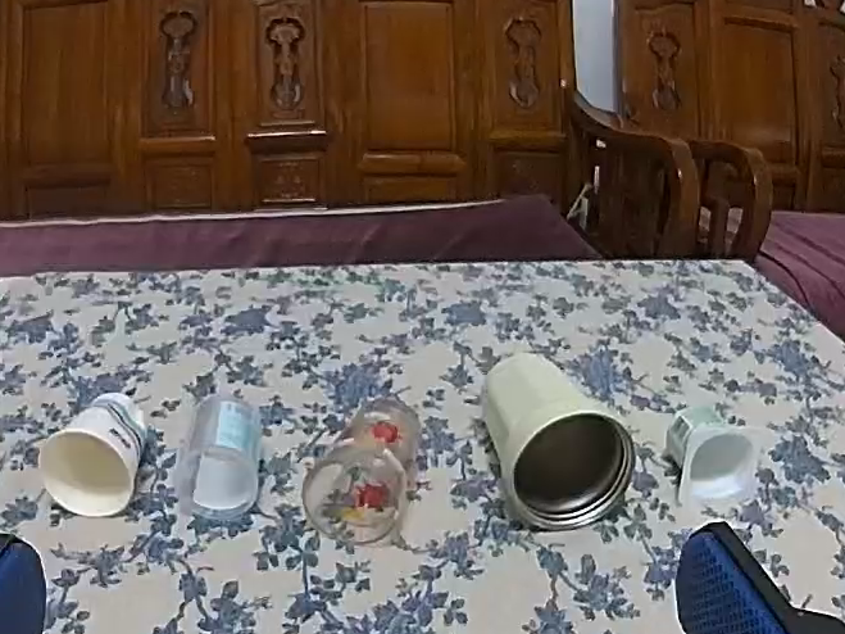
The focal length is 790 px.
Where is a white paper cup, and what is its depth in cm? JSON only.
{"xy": [94, 456], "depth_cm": 52.4}
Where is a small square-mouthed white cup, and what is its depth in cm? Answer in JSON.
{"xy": [707, 456], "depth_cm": 53.9}
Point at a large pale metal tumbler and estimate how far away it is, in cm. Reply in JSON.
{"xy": [552, 449], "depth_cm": 52.4}
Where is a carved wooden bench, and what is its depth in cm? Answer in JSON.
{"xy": [160, 95], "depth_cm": 154.1}
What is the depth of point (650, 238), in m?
1.180
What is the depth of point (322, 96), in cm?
156.0
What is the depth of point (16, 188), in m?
1.558
